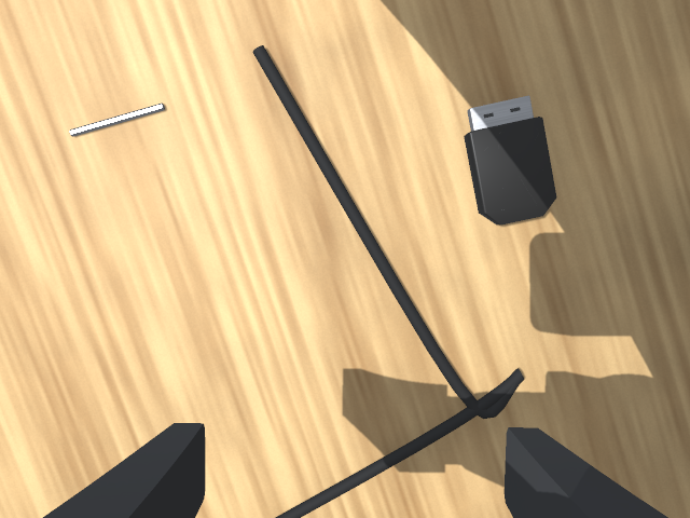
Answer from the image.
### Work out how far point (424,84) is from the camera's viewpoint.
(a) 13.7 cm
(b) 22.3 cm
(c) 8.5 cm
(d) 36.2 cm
b

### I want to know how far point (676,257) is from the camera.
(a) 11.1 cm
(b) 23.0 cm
b

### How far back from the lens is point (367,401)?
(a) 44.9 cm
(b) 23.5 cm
b

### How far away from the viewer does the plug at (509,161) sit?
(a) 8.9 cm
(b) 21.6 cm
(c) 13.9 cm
b

